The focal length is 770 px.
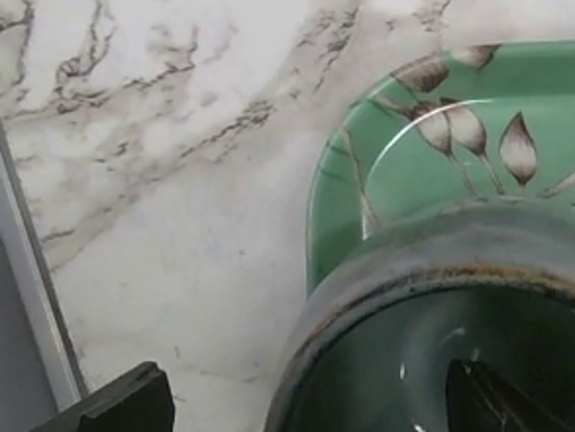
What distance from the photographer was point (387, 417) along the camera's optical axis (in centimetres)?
19.6

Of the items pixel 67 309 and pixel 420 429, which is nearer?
pixel 420 429

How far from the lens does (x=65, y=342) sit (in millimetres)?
259

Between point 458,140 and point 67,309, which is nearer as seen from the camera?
point 458,140

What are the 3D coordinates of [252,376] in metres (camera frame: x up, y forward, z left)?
(-0.049, 0.234, 0.011)

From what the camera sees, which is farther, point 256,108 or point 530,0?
point 256,108

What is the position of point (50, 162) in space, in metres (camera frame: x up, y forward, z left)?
(0.017, 0.250, 0.074)

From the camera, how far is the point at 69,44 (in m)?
0.245

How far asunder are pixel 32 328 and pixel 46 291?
1.7cm

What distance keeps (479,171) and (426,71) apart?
0.032 m

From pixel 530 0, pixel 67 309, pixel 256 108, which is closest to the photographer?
pixel 530 0

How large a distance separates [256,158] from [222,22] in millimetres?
40

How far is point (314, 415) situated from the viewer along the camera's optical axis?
0.491 ft

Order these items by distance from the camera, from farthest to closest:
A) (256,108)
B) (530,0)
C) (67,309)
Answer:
1. (67,309)
2. (256,108)
3. (530,0)

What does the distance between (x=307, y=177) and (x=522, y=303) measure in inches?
2.78

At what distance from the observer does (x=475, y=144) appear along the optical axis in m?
0.205

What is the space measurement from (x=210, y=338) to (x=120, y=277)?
0.035 m

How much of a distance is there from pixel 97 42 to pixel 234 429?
0.411 feet

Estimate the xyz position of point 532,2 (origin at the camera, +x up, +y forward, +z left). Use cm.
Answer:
(5.6, 20.3, -6.5)

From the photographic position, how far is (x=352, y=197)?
0.697 ft

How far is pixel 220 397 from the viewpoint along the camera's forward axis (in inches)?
9.36

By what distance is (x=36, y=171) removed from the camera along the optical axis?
252mm

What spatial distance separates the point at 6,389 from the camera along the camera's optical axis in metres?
0.262
